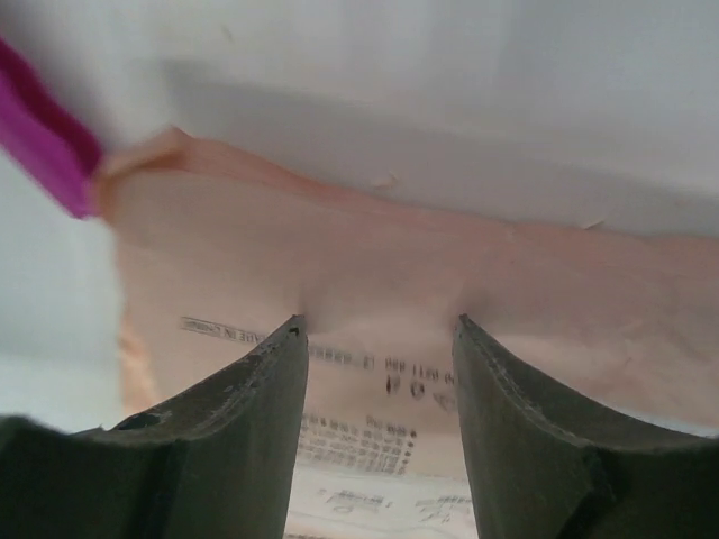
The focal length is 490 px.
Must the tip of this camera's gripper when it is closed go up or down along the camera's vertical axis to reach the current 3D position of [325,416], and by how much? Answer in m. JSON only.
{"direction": "down", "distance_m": 0.036}

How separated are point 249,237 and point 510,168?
0.307 ft

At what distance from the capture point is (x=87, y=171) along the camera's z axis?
0.626 ft

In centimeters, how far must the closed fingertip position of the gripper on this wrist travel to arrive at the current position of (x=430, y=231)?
3.2

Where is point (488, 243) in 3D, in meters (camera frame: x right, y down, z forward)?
(0.039, -0.008, 0.145)

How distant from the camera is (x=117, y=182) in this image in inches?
6.07

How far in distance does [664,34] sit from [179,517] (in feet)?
0.573

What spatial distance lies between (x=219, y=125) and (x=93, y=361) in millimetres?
155

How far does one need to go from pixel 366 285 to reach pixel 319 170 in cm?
5.9

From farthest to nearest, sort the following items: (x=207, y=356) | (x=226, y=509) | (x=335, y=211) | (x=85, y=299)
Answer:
(x=85, y=299) > (x=207, y=356) > (x=335, y=211) > (x=226, y=509)

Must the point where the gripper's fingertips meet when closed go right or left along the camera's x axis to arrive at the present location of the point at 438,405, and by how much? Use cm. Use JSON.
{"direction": "right", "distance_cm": 2.1}

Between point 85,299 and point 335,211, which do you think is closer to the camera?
point 335,211

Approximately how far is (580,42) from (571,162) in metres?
0.038

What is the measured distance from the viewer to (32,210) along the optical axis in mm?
225

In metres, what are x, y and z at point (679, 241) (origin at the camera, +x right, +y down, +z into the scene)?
(0.111, -0.010, 0.161)

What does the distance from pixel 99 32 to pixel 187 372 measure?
129 millimetres

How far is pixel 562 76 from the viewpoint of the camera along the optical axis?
6.05 inches

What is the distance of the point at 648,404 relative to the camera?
158 millimetres

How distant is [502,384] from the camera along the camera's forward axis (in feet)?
0.300

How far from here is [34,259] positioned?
0.239 m

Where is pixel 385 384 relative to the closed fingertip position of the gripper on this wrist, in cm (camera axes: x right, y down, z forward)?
(0.2, 2.2, 1.6)

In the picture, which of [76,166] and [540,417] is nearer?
[540,417]

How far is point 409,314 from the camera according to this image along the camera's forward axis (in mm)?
151

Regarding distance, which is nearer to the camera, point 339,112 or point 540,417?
point 540,417

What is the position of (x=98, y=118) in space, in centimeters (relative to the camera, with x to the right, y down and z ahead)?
(-10.3, -6.0, 19.7)

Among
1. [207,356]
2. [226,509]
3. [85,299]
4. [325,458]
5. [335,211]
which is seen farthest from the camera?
[85,299]

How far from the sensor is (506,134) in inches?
6.52
